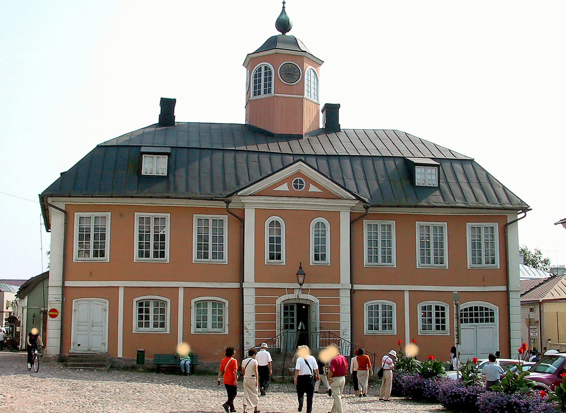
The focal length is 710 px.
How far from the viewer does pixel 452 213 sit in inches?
1071

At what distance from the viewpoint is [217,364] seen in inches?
979

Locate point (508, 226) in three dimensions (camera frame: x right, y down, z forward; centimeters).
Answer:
(868, 79, 2759)

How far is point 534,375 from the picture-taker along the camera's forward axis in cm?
1809

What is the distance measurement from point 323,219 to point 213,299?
485cm

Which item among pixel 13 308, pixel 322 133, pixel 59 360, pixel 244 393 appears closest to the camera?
pixel 244 393

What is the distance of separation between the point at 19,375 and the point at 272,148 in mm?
13047

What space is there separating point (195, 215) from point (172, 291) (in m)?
2.83

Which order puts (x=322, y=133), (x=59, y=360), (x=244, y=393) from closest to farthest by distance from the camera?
(x=244, y=393), (x=59, y=360), (x=322, y=133)

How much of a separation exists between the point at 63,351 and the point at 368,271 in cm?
1121

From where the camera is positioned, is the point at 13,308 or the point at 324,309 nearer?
the point at 324,309

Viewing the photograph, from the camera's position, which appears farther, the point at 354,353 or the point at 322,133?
the point at 322,133

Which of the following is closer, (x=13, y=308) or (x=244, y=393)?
(x=244, y=393)

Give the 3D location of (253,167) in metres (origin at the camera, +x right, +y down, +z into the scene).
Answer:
(-1.13, -1.49, 27.06)

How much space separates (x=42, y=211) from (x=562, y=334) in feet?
99.2

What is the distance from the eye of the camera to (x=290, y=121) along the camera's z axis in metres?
30.6

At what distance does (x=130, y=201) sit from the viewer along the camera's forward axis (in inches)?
984

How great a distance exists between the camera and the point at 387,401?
1940 centimetres

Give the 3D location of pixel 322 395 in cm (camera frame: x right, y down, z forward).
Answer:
(112, 535, 2018)

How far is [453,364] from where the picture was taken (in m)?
24.0

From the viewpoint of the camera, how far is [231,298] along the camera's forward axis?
83.4 feet

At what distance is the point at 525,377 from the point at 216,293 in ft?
38.9

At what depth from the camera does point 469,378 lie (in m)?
17.2
